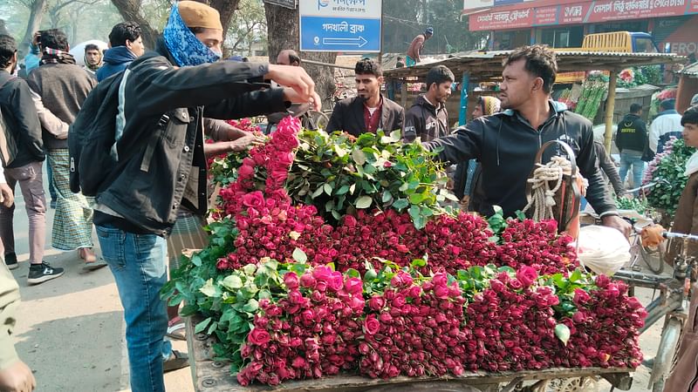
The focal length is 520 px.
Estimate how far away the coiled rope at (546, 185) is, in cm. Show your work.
Opposite edges: (557, 156), (557, 221)
Actual size ≈ 31.0 cm
Apparent size = 221 - 156 = 65 px
Distance from the camera = focal length · actual size / apparent size = 520 · 31.0 / 65 = 248.0 cm
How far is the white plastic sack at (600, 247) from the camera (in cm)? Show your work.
Opposite edges: (577, 254), (631, 254)
Actual size ≈ 25.2 cm
Apparent size = 631 - 577 = 54 px
Distance from the camera = focal length · actual size / apparent size = 520 · 25.2 / 54 = 242.7 cm
